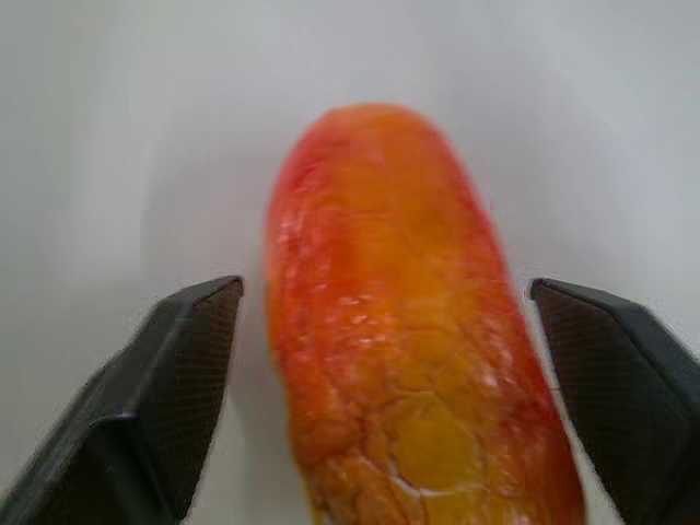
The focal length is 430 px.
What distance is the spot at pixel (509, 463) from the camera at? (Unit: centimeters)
About 6.5cm.

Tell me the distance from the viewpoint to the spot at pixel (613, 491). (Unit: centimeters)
About 6.6cm.

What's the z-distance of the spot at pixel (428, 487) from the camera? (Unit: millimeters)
About 62mm.

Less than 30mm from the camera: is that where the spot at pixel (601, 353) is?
No.

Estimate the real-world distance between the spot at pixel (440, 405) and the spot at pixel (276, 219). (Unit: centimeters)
About 4.3cm.

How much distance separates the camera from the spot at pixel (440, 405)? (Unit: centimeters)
About 6.6cm.

